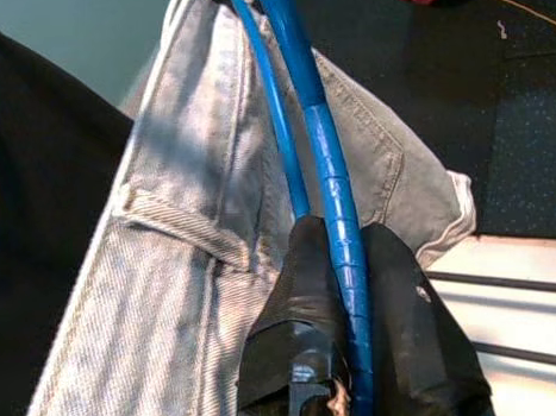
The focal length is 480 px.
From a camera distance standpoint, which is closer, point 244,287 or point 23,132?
point 244,287

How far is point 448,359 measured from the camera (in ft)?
0.204

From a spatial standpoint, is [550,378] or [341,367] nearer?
[341,367]

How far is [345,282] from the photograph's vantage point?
7.6cm

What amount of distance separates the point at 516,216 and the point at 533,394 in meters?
0.310

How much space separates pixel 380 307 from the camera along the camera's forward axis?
0.072 m

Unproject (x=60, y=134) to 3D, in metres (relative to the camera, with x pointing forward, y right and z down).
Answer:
(0.538, -0.242, -0.082)

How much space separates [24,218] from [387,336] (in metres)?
0.508

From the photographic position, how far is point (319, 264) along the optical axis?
0.077 metres

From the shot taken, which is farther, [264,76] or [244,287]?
[264,76]

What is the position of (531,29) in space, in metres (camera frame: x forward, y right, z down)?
(1.070, 0.590, -0.417)

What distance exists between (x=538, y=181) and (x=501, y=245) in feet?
0.484

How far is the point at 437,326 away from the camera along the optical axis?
6.6cm

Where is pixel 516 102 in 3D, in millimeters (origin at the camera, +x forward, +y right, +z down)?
(995, 510, -226)

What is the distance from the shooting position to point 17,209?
1.610 feet

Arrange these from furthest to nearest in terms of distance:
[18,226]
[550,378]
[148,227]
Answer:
[550,378], [18,226], [148,227]

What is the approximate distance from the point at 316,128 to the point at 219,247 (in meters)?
0.045

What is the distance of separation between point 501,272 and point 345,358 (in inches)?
34.78

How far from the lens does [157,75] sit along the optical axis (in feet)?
0.607

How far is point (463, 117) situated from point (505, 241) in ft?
1.034

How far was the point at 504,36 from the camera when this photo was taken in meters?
1.100

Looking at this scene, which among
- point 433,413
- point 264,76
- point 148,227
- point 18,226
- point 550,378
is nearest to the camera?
point 433,413

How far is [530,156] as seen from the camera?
3.030 ft
